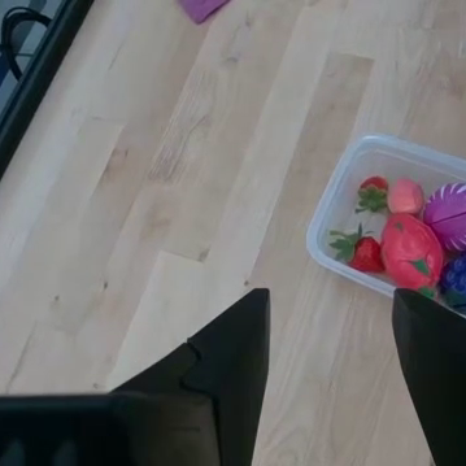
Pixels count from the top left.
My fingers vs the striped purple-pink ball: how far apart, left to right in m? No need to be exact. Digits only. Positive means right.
0.11
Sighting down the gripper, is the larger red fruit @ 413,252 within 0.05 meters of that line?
No.
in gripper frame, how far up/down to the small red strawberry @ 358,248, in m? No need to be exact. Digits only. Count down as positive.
0.07
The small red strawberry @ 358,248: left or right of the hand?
right
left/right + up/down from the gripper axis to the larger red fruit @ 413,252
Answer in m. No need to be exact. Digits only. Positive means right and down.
0.08, 0.06
